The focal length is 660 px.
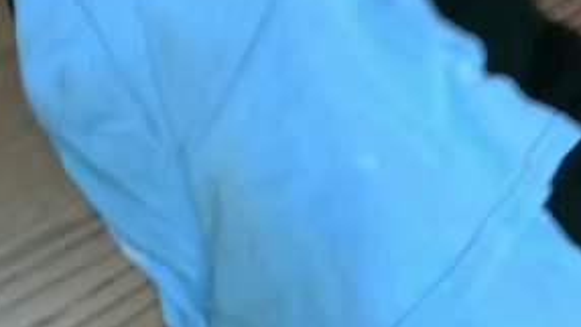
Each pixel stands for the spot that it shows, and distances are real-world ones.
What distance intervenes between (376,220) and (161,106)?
0.329ft

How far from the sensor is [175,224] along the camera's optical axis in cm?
26.0

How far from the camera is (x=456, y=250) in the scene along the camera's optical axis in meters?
0.273

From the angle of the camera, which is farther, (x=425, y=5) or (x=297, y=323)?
(x=425, y=5)

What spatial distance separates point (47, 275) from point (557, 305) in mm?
206

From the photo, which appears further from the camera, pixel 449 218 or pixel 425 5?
pixel 425 5

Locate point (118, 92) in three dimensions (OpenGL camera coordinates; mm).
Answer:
(-73, 30, -278)

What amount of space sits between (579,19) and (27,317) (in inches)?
12.04

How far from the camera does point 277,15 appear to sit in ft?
0.971

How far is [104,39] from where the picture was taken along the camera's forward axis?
28.6cm

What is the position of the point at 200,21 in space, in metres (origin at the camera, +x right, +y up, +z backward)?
(-0.041, 0.062, -0.295)

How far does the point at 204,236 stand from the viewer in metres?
0.256

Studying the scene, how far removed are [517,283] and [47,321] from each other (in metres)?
0.189

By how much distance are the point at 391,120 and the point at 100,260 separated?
0.442ft

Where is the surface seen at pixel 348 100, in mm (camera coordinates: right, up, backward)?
(23, 26, -288)

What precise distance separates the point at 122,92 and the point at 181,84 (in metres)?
0.025

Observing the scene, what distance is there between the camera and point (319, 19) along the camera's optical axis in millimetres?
301

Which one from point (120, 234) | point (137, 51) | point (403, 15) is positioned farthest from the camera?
point (403, 15)

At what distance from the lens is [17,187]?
26.2 centimetres

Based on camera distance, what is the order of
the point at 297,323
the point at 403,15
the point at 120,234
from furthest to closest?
1. the point at 403,15
2. the point at 120,234
3. the point at 297,323

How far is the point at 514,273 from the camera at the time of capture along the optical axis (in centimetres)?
28.0

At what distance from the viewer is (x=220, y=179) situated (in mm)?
259
